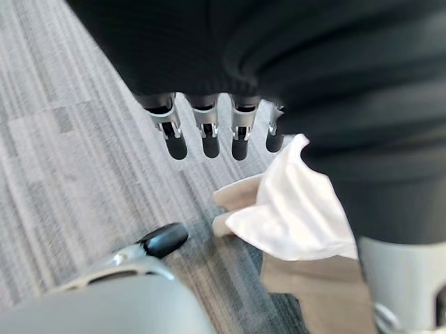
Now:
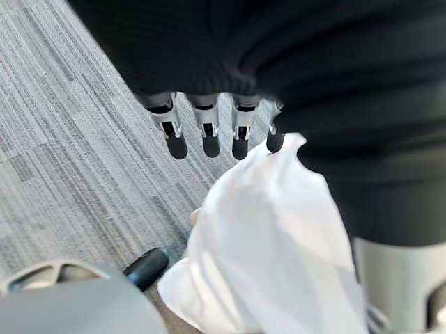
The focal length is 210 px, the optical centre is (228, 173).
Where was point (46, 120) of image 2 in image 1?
[92, 80]
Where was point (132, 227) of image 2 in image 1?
[156, 195]
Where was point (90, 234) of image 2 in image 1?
[118, 194]
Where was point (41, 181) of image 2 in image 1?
[79, 135]
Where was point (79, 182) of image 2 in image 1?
[114, 144]
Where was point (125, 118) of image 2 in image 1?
hidden
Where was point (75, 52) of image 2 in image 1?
hidden
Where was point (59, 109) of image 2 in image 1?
[106, 73]
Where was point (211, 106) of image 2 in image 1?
on the gripper
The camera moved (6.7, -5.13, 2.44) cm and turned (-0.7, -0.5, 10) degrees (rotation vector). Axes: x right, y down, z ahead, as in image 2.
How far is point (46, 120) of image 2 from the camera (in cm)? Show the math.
Match in image 1: (92, 80)
Lens distortion: small
With the camera's turn undone = (92, 80) rotated by (0.7, 0.5, -10) degrees = (80, 102)
Parallax in x = 80 - 46 = 34 px
Pixels from centre = 80 - 228 = -148 px
Depth = (focal length × move right - pixels from centre × move ahead) / parallax = (210 × 6.7 - (-148) × 2.44) / 34 = (1407 - (-361.12)) / 34 = 1768.12 / 34 = 52.0 cm
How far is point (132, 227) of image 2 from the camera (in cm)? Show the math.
Match in image 1: (156, 195)
Lens distortion: small
With the camera's turn undone = (156, 195) rotated by (0.7, 0.5, -10) degrees = (163, 204)
Parallax in x = 163 - 132 = 31 px
Pixels from centre = 163 - 228 = -65 px
Depth = (focal length × move right - pixels from centre × move ahead) / parallax = (210 × 6.7 - (-65) × 2.44) / 31 = (1407 - (-158.6)) / 31 = 1565.6 / 31 = 50.5 cm
